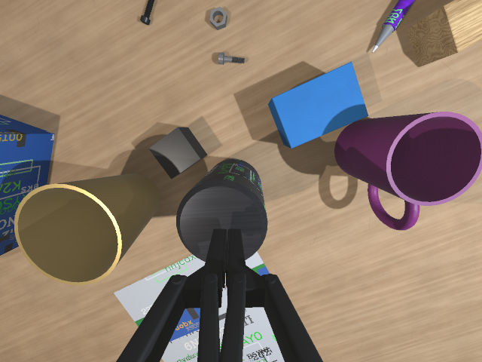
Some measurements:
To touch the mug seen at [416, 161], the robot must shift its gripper 17.9 cm right, 1.6 cm up and 8.7 cm forward.
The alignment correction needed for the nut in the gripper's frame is 1.3 cm left and 14.5 cm up.
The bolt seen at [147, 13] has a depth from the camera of 23.5 cm.
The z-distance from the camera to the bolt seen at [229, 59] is 23.9 cm.
